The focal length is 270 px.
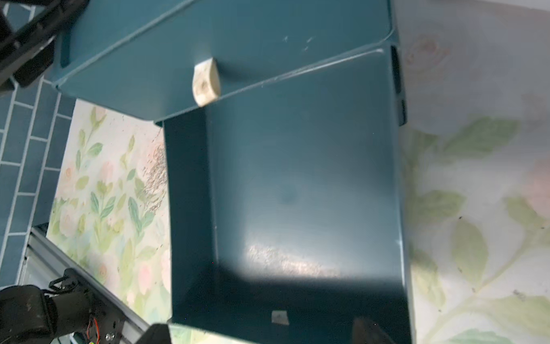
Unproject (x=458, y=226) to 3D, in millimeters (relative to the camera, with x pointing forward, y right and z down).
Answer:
(253, 160, 45)

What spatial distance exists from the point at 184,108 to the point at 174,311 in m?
0.161

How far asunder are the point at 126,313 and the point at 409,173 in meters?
0.465

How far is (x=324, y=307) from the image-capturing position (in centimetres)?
22.8

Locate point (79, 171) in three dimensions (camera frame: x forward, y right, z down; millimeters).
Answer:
(556, -426, -1)

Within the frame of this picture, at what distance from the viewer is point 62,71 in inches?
5.81

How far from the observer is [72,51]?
153 mm

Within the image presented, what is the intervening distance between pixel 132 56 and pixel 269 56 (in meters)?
0.073

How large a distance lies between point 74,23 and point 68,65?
0.028 meters

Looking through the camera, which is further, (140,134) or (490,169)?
(140,134)

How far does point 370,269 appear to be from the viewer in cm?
21.5

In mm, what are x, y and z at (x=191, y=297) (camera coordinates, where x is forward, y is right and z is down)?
(247, -79, 109)

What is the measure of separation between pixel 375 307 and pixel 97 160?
1.812 feet

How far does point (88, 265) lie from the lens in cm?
49.7

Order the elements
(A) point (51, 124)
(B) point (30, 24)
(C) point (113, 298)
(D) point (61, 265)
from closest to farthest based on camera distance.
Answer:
(B) point (30, 24) < (C) point (113, 298) < (D) point (61, 265) < (A) point (51, 124)

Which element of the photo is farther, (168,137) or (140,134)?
(140,134)

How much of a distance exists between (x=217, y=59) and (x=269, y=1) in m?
0.045

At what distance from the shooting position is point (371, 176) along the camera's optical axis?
21.3cm

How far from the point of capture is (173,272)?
23.2 centimetres

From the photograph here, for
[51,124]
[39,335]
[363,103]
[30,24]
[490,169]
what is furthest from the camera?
[51,124]

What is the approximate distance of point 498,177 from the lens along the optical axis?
246 mm

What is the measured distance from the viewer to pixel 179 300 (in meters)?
0.235

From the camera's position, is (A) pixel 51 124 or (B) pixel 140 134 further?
(A) pixel 51 124
